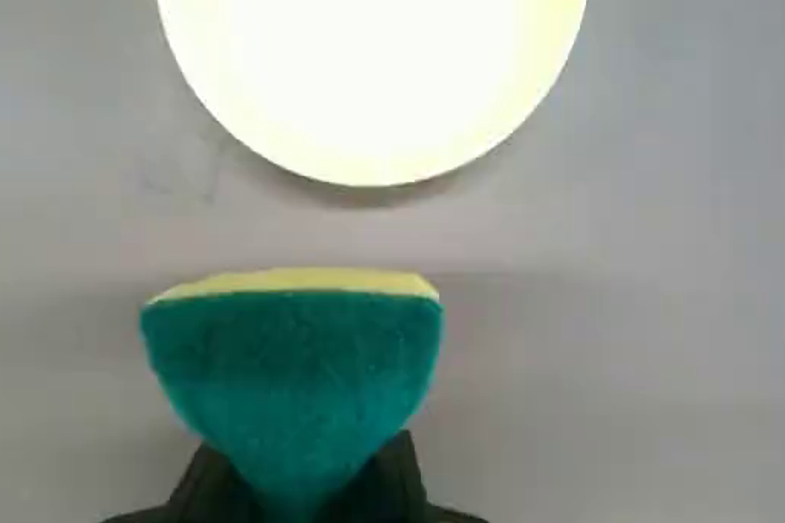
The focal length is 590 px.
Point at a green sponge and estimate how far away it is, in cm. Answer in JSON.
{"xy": [296, 367], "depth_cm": 11.7}
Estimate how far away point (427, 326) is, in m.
0.119
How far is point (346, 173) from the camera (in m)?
0.171
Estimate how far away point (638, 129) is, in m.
0.208
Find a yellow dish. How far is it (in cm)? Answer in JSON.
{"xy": [369, 42], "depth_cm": 20.3}
